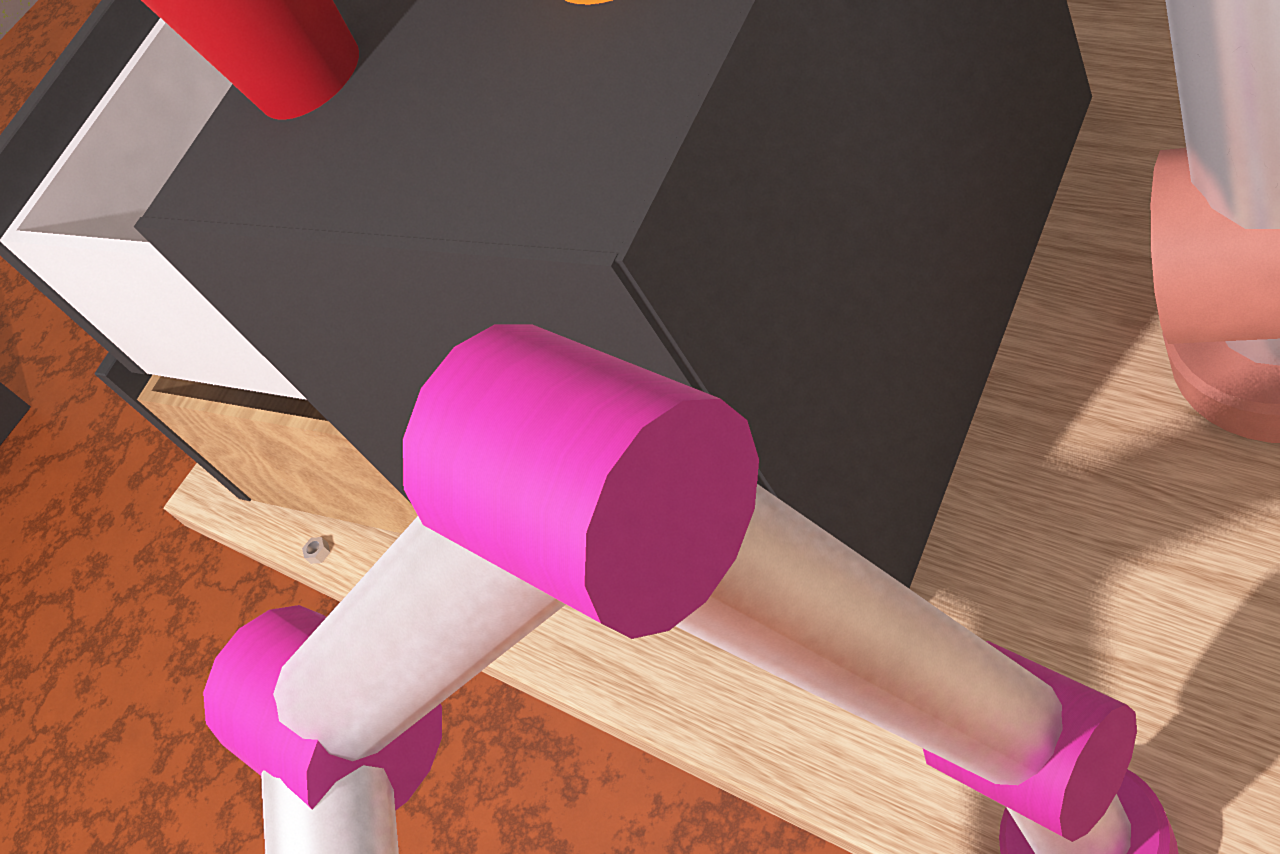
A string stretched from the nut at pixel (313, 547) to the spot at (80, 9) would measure 289.0 centimetres.
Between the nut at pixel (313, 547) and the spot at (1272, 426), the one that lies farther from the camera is the nut at pixel (313, 547).
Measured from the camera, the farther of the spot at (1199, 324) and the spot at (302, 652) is the spot at (1199, 324).
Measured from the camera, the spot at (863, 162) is 74.0 centimetres away.
